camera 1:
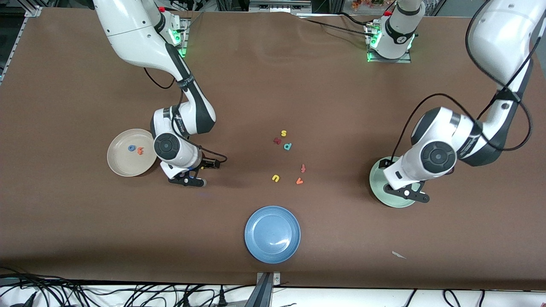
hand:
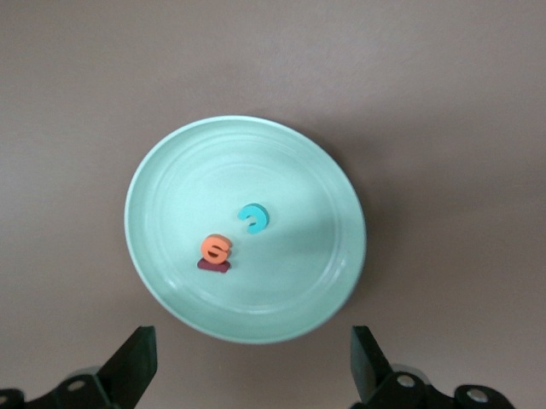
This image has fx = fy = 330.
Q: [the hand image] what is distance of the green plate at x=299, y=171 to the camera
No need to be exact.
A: 26cm
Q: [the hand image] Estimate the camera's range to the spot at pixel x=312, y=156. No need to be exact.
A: 25cm
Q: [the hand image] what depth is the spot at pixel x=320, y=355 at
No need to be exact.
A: 32cm
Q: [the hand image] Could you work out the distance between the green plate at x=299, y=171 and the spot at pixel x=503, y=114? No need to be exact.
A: 15cm
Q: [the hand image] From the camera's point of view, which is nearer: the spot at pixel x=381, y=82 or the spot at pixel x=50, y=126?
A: The spot at pixel x=381, y=82
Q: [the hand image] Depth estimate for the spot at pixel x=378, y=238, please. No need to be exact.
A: 28cm
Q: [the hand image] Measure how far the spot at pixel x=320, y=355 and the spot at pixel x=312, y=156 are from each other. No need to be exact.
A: 19cm
